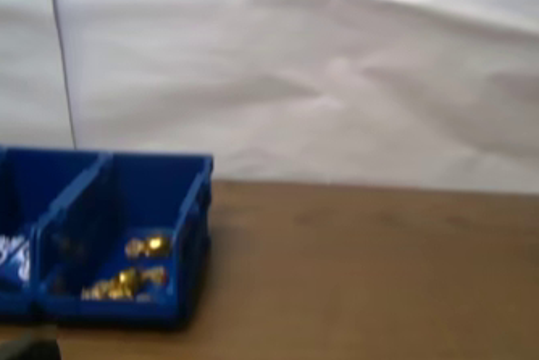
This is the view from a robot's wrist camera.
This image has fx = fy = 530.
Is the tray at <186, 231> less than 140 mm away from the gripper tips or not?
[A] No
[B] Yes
[A] No
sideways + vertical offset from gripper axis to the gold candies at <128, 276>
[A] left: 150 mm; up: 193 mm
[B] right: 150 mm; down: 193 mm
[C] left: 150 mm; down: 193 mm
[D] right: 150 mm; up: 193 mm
[C] left: 150 mm; down: 193 mm
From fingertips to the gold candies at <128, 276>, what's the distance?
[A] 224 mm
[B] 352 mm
[B] 352 mm
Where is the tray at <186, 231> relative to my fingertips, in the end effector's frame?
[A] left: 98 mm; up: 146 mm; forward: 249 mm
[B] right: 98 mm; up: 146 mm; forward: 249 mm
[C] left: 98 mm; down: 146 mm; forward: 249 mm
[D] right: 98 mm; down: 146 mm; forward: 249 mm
[C] left: 98 mm; down: 146 mm; forward: 249 mm
